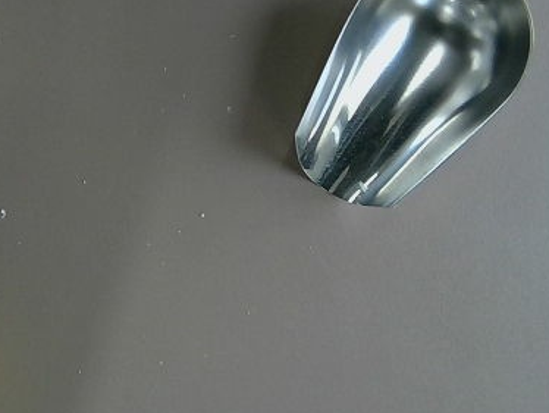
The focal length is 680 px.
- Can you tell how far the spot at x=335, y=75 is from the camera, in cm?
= 36.8
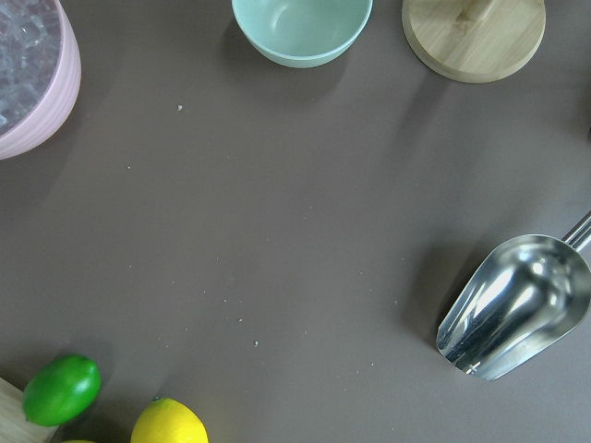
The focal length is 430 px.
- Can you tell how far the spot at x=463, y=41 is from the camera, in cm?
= 44.4
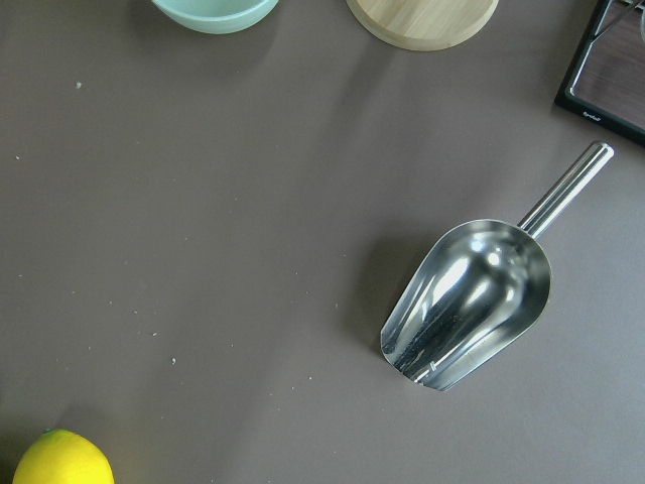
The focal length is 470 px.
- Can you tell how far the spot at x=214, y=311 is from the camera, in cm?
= 39.1
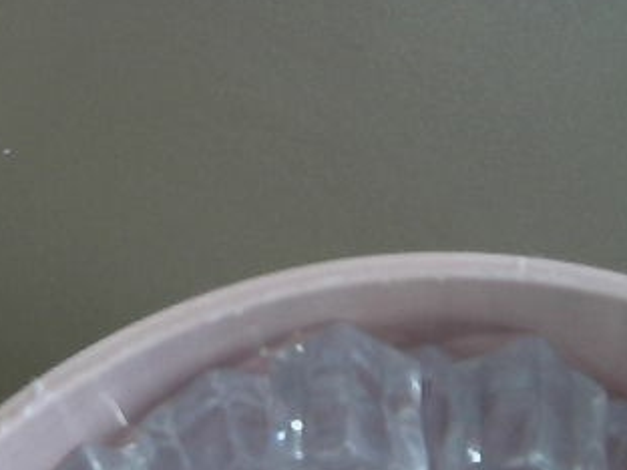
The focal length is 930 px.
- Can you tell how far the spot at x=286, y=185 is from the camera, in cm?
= 23.1
